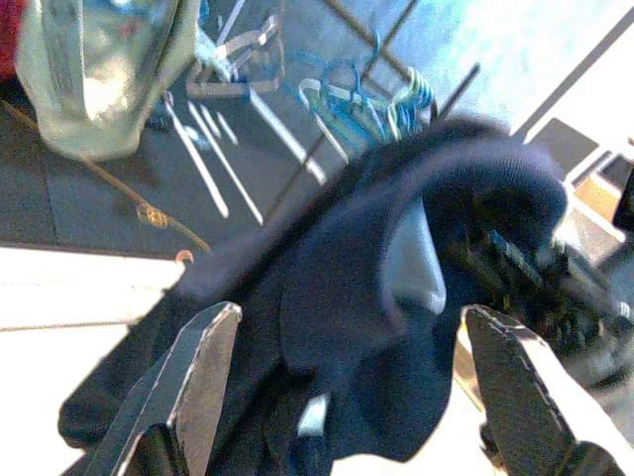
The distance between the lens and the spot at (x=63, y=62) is 15.9 inches.
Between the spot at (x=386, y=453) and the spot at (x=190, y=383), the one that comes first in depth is the spot at (x=190, y=383).
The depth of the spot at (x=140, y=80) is 20.4 inches.
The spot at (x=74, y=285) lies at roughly 37.7 inches from the camera.
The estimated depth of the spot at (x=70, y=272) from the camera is 38.6 inches.
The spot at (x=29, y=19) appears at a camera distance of 14.7 inches.
